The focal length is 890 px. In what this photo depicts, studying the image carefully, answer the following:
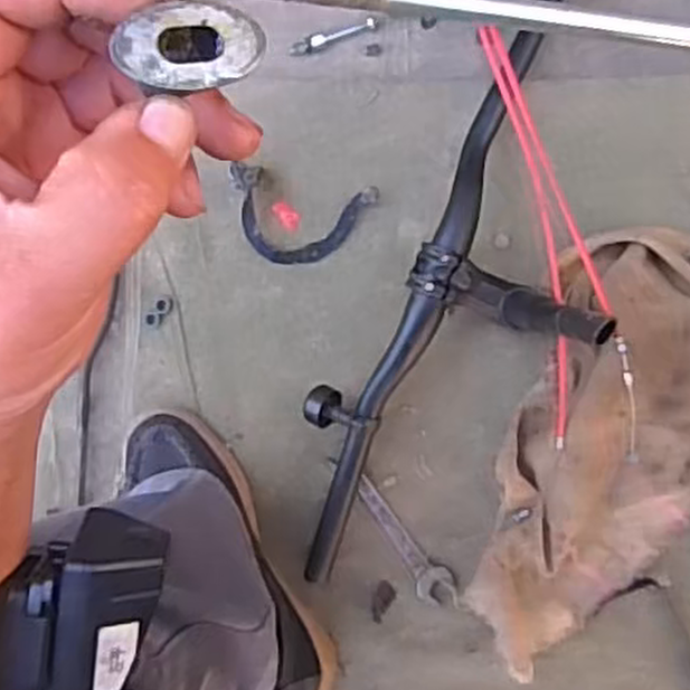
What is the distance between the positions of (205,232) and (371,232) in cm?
14.9

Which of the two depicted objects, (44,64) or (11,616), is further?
(11,616)

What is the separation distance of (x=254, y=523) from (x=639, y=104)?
47.7 centimetres

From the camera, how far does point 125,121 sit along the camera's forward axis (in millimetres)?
204

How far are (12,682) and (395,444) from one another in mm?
514

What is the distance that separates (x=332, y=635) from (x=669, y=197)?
0.454 metres

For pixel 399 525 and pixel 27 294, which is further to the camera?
pixel 399 525

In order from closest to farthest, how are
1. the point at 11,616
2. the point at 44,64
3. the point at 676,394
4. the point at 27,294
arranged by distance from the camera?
the point at 27,294
the point at 44,64
the point at 11,616
the point at 676,394

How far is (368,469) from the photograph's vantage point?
0.777 m

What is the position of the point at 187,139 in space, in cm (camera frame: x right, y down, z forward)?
(-3.8, -5.0, 21.2)

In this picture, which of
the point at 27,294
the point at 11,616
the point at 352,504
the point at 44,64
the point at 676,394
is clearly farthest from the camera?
the point at 352,504

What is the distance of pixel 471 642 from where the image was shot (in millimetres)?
740

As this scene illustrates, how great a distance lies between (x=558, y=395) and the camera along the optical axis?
711mm

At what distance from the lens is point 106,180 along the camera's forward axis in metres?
0.197

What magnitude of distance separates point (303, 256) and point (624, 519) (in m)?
0.334

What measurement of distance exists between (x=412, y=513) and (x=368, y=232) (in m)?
0.238

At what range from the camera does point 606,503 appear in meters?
0.711

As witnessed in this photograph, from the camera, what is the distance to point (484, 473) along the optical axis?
0.744 meters

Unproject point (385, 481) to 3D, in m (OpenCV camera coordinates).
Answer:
(0.034, 0.112, 0.773)

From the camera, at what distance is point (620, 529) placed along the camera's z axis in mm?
717

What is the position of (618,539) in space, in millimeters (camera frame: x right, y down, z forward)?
(212, 147, 717)

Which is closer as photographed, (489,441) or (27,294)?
(27,294)

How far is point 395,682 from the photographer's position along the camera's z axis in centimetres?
76.0
